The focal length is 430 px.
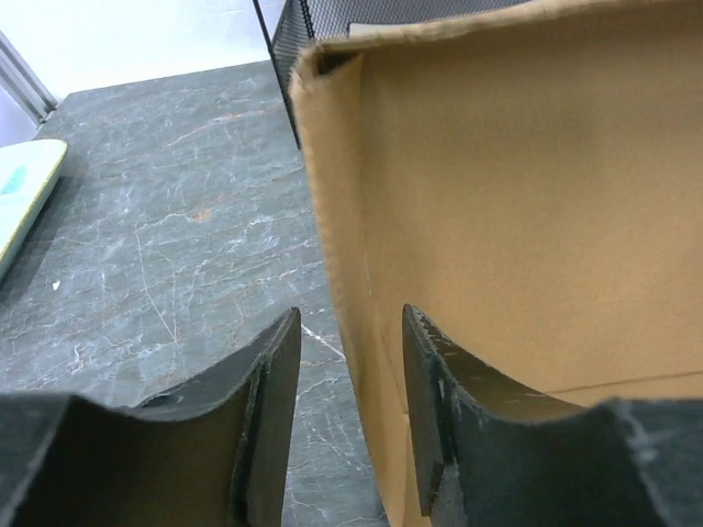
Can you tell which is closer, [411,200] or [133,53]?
[411,200]

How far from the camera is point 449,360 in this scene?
0.313 feet

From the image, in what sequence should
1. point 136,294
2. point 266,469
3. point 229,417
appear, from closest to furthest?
1. point 229,417
2. point 266,469
3. point 136,294

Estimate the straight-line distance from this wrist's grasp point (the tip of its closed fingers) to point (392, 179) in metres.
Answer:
0.065

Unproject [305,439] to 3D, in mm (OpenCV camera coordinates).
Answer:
(-28, 96, 235)

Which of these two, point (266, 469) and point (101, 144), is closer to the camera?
point (266, 469)

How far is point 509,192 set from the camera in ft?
0.607

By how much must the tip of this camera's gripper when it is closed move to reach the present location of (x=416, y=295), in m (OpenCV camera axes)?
(0.029, -0.004, 0.047)

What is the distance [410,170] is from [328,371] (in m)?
0.135

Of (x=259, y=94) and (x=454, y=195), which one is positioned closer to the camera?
(x=454, y=195)

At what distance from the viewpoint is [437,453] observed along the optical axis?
79 millimetres

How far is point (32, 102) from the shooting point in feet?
1.878

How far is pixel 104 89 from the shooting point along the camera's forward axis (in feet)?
1.826

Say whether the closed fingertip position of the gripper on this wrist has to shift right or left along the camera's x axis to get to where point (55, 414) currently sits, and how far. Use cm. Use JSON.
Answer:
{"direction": "left", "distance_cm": 2.2}

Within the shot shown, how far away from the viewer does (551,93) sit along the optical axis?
170mm

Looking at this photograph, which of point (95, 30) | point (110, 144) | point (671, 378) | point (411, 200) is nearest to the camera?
point (411, 200)

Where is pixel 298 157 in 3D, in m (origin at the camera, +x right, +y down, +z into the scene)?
(-0.054, -0.098, 0.394)

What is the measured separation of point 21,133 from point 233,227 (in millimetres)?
414

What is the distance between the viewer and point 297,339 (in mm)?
130

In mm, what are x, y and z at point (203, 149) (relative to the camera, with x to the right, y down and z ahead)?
(-154, -115, 428)

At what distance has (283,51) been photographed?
350 millimetres

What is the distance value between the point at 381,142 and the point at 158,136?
370mm

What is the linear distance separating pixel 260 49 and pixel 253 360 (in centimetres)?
53.4

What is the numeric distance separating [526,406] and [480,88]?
0.139 meters

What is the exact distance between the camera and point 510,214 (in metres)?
0.188

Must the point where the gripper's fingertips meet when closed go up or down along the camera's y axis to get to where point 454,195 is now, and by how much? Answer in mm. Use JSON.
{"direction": "up", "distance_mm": 48}

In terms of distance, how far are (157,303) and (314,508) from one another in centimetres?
18.5
